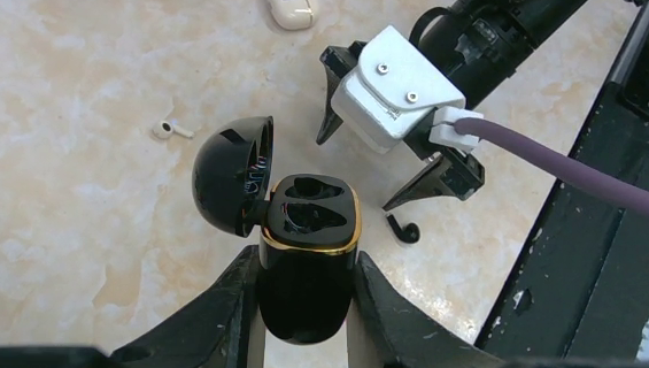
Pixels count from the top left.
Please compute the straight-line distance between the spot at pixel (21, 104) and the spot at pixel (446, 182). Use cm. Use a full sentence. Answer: The 3D distance between the spot at pixel (21, 104) and the spot at pixel (446, 182) comes to 32.7cm.
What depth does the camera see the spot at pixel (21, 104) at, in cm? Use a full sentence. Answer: Relative to the camera, the spot at pixel (21, 104) sits at a depth of 38.0cm.
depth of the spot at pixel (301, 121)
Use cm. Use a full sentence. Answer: Along the camera's viewing axis, the spot at pixel (301, 121) is 43.1cm out.
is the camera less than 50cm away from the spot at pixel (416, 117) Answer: yes
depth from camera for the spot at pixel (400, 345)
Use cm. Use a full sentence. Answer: The spot at pixel (400, 345) has a depth from the camera of 7.8cm.
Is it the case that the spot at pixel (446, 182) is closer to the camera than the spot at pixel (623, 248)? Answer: yes
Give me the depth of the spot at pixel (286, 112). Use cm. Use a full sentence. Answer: From the lens, the spot at pixel (286, 112) is about 43.1cm away.
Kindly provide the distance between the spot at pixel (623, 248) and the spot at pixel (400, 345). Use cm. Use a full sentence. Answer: A straight line from the spot at pixel (623, 248) to the spot at pixel (400, 345) would be 45.1cm long.
